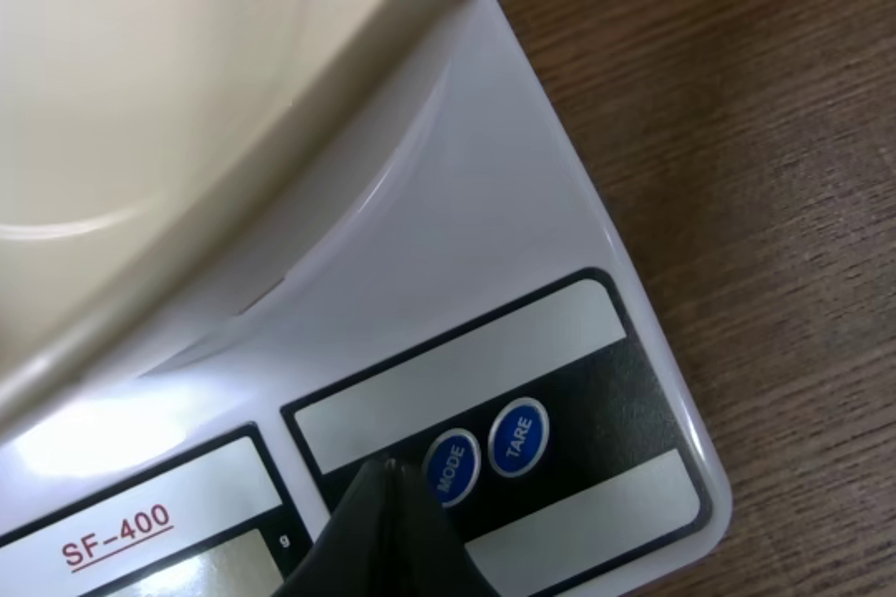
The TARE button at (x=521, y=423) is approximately 1.1 cm in width.
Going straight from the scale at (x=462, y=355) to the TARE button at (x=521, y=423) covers 1.7 cm.
